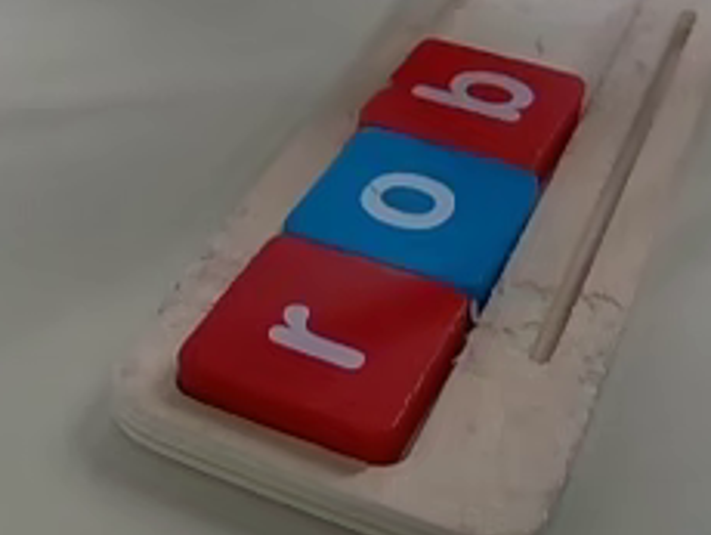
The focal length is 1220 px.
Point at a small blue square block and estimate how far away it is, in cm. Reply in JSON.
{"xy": [403, 202], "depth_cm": 20.2}
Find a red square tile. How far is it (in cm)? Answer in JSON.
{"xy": [329, 347], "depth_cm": 17.7}
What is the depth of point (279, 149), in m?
0.24
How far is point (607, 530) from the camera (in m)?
0.17
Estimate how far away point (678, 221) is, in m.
0.22
